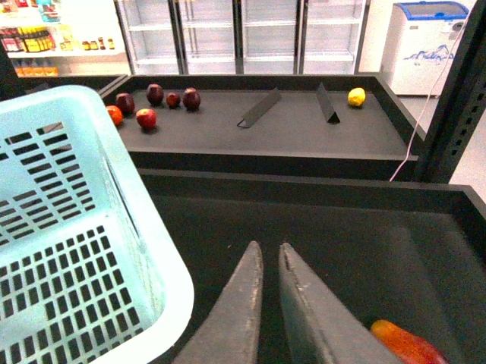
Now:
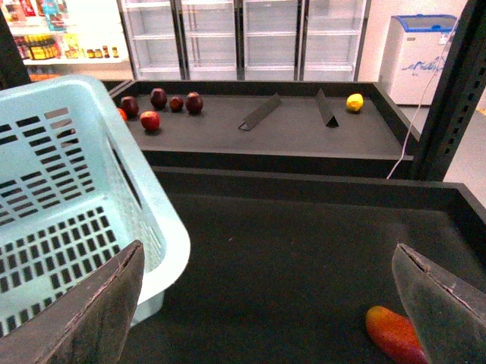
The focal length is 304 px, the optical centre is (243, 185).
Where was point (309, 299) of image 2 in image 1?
hidden
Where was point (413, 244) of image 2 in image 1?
[417, 247]
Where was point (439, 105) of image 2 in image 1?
[446, 105]
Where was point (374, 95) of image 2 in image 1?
[377, 89]
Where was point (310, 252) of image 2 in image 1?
[311, 260]
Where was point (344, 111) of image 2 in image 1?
[345, 106]
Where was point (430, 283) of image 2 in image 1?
on the gripper
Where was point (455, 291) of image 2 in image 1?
on the gripper
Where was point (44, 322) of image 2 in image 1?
on the gripper
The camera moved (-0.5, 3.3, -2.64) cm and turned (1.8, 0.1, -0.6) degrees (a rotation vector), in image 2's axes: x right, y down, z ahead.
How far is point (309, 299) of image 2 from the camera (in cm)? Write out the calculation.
Match in image 1: hidden, so can't triangulate
Estimated depth ~ 56.1 cm
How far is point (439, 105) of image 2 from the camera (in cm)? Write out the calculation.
Match in image 1: (446, 105)
Lens distortion: small
With the camera's turn undone = (446, 105) rotated by (-1.8, -0.1, 0.6) degrees = (444, 117)
Shift in y = 117 - 105 = 12 px
Pixels from centre = 117 - 185 = -68 px
Depth = (focal length * move down - pixels from centre * move ahead) / shift = (304 * 3.3 - (-68) * (-2.64)) / 12 = (1003.2 - 179.52) / 12 = 823.68 / 12 = 68.6 cm
